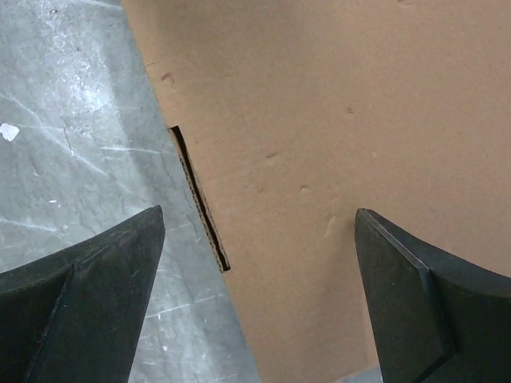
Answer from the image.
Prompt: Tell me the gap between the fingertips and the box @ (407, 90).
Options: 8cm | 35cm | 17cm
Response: 8cm

